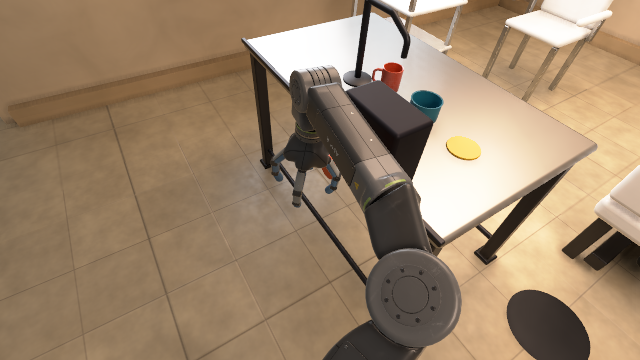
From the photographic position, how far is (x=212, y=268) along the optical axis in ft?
5.398

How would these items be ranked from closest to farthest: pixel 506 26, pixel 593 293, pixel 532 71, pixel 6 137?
pixel 593 293, pixel 6 137, pixel 506 26, pixel 532 71

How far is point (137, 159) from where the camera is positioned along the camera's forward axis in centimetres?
213.0

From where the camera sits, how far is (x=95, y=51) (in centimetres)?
230.0

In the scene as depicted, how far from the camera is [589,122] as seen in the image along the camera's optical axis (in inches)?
103.16

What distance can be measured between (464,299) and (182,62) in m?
2.627

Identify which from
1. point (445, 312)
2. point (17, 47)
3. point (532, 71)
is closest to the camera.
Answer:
point (445, 312)

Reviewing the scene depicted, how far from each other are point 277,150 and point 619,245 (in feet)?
6.581

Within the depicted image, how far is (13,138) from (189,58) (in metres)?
1.321

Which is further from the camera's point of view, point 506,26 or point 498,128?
point 506,26

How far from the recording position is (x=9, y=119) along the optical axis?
229.2 cm

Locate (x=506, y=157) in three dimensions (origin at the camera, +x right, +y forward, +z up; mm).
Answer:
(615, 1076, 74)

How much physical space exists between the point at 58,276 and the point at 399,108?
1785 mm

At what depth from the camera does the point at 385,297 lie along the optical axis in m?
0.347

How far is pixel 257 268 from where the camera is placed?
5.432 feet

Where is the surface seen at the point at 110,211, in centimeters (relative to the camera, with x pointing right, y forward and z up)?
(-118.7, 184.9, -17.8)

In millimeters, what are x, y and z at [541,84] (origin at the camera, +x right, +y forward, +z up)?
(2025, 2983, 873)

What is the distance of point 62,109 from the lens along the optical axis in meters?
2.356

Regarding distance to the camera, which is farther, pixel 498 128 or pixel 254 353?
pixel 254 353

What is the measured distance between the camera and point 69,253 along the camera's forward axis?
65.61 inches

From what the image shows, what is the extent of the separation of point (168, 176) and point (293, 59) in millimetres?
1143

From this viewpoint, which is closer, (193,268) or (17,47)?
(193,268)

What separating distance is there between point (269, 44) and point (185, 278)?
1.201m
